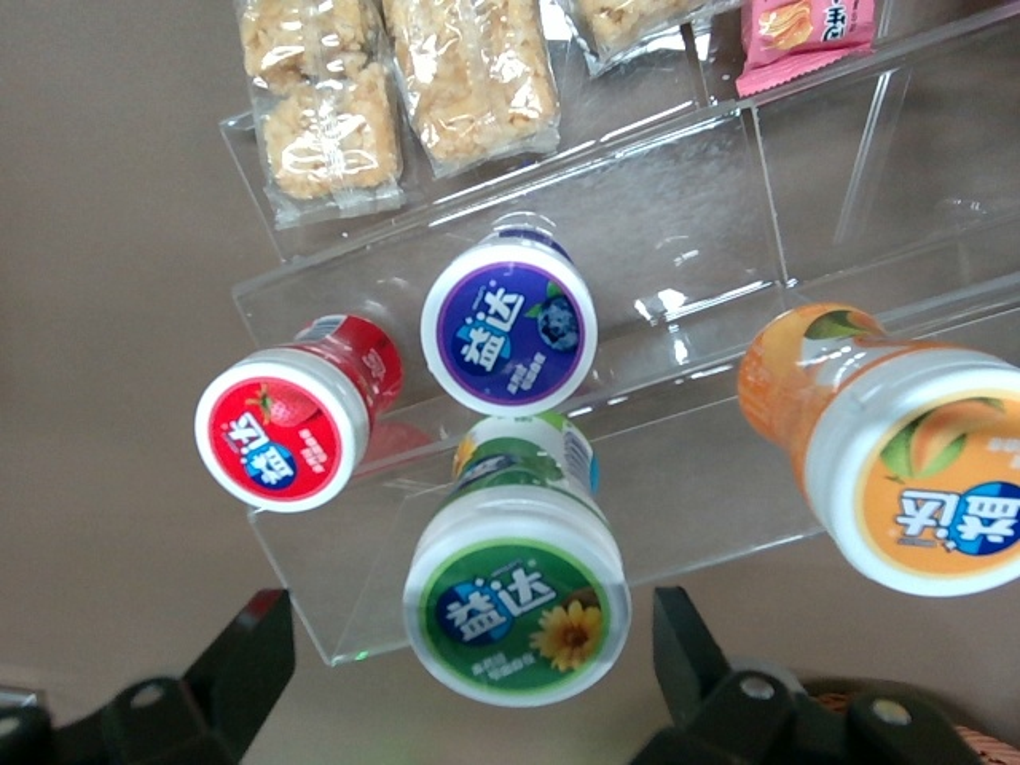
How far should the jaws open to grab the blue-lidded bottle at [510, 338], in inches?
2.1 inches
Is the red-lidded bottle at [276, 434] more than 1 inch wide, edge to edge?
yes
Figure out whether the red-lidded bottle at [276, 434] or the green gum at [513, 598] is nearer the camera.
the green gum
Is the orange-lidded bottle at [925, 478] nearer to the camera than the blue-lidded bottle at [510, 338], or the other way round?
the orange-lidded bottle
